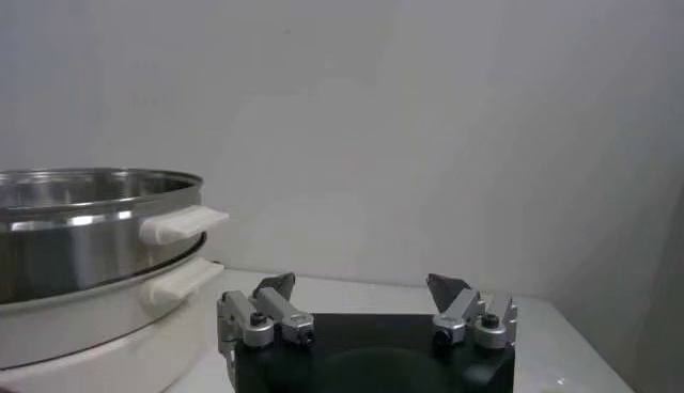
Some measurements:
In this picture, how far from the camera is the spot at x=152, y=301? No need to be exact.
Estimated at 318 millimeters.
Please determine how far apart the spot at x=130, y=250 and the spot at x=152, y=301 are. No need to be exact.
Somewhere around 52 millimeters.
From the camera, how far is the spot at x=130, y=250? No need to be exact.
I'd say 305 millimeters.
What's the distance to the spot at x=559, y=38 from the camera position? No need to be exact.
550 millimeters or so.
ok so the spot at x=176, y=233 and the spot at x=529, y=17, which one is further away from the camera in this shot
That's the spot at x=529, y=17.
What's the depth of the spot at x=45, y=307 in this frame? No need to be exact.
Looks like 271 millimeters.
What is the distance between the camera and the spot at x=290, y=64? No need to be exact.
Looks like 636 millimeters.
